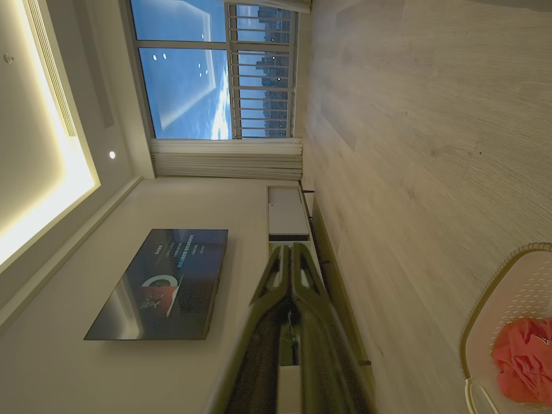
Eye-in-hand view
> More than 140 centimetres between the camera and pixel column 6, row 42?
Yep
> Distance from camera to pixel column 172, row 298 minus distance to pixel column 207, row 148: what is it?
-212 centimetres.
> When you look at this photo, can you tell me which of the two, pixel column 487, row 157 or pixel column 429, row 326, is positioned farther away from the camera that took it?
Pixel column 429, row 326 is deeper.
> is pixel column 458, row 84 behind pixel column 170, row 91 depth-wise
Nope
